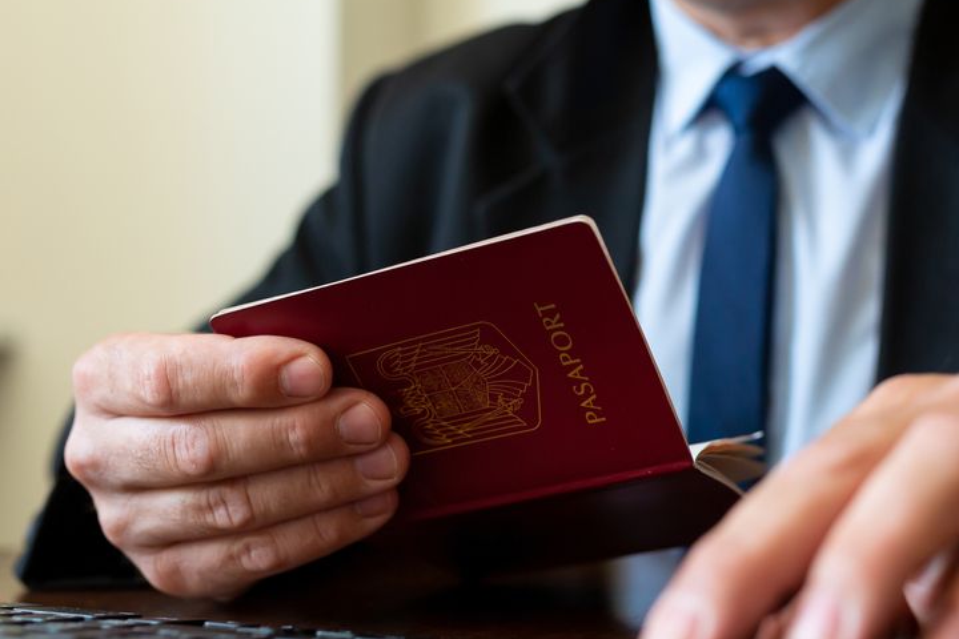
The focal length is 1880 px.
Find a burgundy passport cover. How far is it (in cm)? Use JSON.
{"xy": [510, 397], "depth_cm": 59.4}
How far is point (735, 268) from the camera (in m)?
0.896
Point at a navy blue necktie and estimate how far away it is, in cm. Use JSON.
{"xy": [739, 262], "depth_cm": 89.7}
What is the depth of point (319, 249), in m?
1.020
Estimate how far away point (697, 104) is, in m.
0.963
